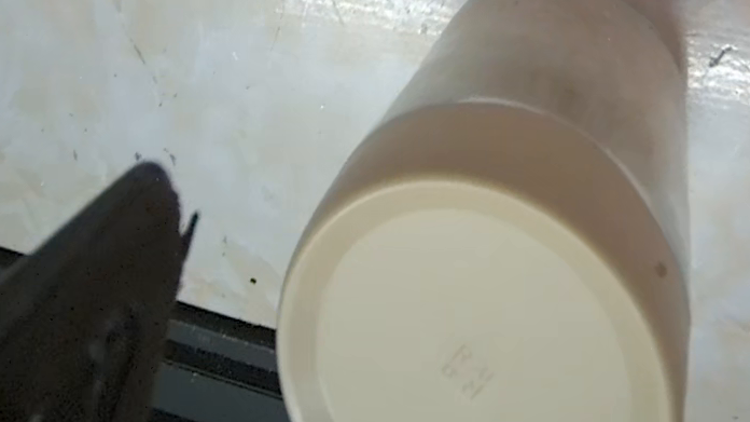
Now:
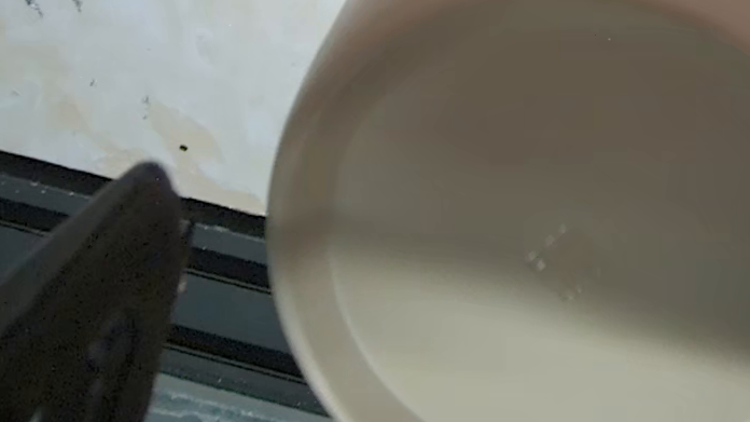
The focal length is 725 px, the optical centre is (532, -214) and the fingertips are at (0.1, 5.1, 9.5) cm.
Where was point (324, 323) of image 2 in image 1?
[317, 418]
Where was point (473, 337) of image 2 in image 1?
[408, 419]
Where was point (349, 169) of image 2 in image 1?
[327, 304]
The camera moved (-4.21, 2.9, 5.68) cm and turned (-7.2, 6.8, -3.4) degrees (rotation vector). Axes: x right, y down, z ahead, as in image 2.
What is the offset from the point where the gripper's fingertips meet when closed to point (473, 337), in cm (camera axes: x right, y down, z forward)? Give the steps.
Same point in image 1: (408, 419)
Lens distortion: small
With the camera's turn undone = (408, 419) rotated by (7.2, -6.8, 3.4) degrees = (300, 279)
Disparity in x = 300 − 473 = -173 px
Pixels from centre = 300 − 532 = -232 px
Depth = (focal length × move right − pixels from centre × move ahead) / disparity = (725 × (-4.21) − (-232) × 5.68) / (-173) = (-3052.25 − (-1317.76)) / (-173) = -1734.49 / (-173) = 10.0 cm
Right of the camera ≈ -0.8 cm
Down from the camera ≈ 7.1 cm
Offset = (right, down, depth) − fingertips = (-0.8, 7.1, 10.0) − (0.1, 5.1, 9.5) = (-0.9, 2.0, 0.5) cm
If I closed now, would that point be between the fingertips? no
